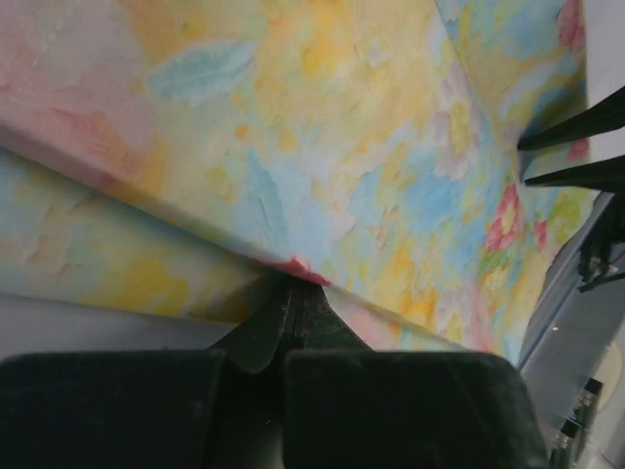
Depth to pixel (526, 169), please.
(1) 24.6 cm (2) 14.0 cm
1
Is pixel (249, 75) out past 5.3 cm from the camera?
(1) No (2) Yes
2
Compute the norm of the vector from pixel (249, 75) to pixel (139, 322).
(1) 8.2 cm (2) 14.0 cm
1
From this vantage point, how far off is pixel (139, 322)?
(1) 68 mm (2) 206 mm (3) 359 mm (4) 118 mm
4
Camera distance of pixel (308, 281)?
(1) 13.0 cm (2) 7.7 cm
1
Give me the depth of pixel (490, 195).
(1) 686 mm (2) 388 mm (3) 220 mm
3
